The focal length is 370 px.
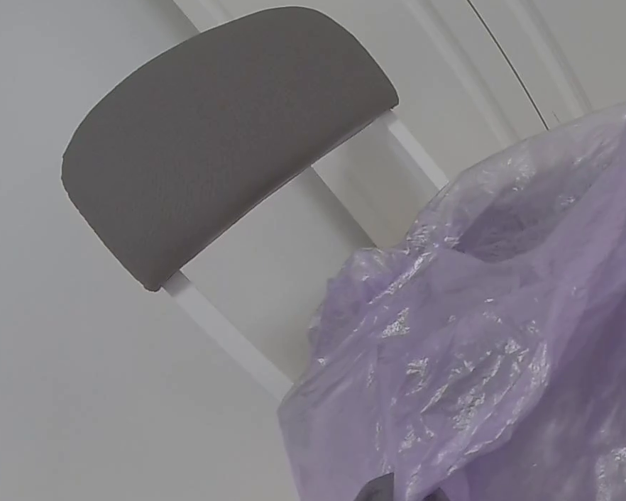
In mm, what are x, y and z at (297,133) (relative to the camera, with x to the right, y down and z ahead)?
(-20, -130, 413)

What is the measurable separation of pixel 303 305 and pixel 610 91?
721mm

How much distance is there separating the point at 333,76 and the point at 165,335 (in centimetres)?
49.5

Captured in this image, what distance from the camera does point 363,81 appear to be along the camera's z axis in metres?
0.451

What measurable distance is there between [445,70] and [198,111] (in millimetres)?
365

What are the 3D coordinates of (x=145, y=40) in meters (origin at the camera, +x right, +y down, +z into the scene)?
(-0.410, -0.496, 0.809)

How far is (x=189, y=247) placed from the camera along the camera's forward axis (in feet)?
1.205

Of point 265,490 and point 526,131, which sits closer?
point 526,131

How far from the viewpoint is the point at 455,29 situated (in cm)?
47.4

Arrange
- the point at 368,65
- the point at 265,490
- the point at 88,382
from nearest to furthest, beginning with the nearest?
the point at 368,65, the point at 88,382, the point at 265,490

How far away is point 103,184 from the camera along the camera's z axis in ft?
1.143

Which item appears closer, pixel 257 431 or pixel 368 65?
pixel 368 65

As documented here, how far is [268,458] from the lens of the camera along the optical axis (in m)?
0.637

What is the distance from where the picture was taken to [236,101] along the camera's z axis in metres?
0.399

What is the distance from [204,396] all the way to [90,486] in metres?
0.241

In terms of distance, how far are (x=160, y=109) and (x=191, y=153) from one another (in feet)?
0.203

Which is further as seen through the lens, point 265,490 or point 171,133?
point 265,490

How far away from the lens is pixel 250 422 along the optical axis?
65.1 cm

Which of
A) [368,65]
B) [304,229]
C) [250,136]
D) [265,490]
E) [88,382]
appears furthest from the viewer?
[304,229]

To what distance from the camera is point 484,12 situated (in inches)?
17.39

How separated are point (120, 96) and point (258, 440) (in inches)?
23.09

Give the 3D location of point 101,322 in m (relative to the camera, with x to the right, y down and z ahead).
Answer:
(-0.353, 0.109, 0.577)

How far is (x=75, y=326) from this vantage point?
54.9 cm
